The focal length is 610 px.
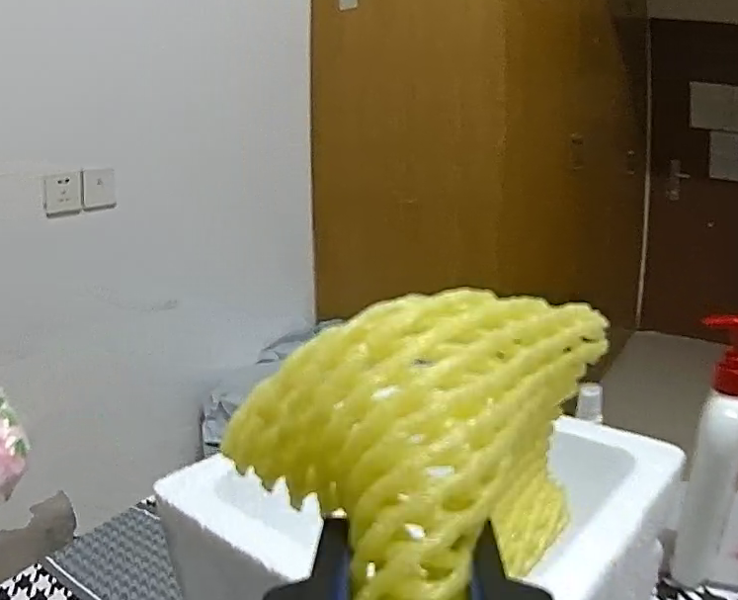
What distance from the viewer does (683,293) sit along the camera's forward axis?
11.607ft

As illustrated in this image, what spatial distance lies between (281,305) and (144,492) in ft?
2.13

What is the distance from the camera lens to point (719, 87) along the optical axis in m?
3.16

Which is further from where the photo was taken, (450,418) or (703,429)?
(703,429)

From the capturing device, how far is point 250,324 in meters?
1.62

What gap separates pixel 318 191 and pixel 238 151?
12.93 inches

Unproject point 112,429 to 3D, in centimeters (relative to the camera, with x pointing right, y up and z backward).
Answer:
(-58.2, -27.6, -125.6)

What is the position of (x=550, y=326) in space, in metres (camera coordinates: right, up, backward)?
(0.041, -0.006, -0.133)

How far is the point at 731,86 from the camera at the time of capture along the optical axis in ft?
10.22

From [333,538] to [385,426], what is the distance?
2.3cm

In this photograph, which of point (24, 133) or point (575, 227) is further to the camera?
point (575, 227)

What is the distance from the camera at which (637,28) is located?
9.831ft

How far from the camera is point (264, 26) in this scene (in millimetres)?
1505

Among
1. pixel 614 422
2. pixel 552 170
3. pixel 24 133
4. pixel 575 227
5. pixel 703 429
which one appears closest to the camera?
pixel 703 429

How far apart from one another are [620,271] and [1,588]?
310.9 cm

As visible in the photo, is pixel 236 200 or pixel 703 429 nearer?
pixel 703 429

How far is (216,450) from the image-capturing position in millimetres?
1361

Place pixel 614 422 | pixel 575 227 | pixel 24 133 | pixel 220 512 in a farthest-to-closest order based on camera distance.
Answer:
pixel 614 422
pixel 575 227
pixel 24 133
pixel 220 512

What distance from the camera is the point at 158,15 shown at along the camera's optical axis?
122.6 centimetres

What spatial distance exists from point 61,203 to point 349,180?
82.6cm

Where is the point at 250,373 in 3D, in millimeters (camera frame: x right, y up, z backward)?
(-311, -187, -1557)

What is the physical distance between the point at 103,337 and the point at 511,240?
1023 millimetres

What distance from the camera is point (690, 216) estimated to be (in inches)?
135.14
